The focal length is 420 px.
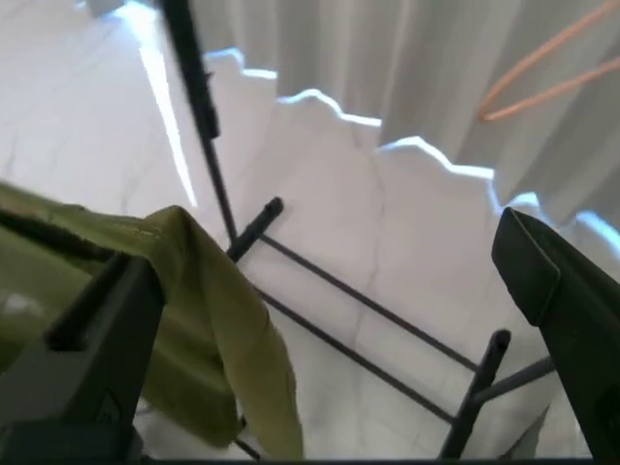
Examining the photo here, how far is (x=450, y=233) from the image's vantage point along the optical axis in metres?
1.22

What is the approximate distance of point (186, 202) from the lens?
1252mm

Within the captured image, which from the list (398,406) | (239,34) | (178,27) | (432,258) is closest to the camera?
(178,27)

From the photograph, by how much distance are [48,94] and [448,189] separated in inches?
55.96

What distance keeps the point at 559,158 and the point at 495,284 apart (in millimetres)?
370

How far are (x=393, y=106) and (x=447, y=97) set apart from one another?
16.2cm

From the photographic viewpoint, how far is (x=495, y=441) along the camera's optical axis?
3.070 ft

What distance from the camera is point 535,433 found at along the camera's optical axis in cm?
67.1

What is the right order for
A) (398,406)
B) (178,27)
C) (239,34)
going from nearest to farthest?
1. (178,27)
2. (398,406)
3. (239,34)

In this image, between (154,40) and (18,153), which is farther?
(154,40)

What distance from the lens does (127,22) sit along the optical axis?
66.62 inches

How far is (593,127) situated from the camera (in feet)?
3.22

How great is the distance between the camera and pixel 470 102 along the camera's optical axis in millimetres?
1146

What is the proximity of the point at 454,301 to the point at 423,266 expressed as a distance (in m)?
0.12

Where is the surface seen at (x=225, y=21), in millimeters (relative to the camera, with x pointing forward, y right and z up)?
(1487, -302, 756)

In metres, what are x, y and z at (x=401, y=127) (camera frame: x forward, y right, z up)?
(1.339, 0.292, 0.337)

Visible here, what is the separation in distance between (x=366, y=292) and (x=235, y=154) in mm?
620

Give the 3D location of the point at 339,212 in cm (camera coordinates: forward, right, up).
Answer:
(125.6, 8.7, 6.0)

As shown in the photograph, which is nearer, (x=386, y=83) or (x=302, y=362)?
(x=302, y=362)

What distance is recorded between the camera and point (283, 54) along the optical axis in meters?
1.36

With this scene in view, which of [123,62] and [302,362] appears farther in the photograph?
[123,62]

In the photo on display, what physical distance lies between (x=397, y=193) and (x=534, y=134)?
401 mm

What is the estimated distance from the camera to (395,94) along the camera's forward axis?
1.25 m
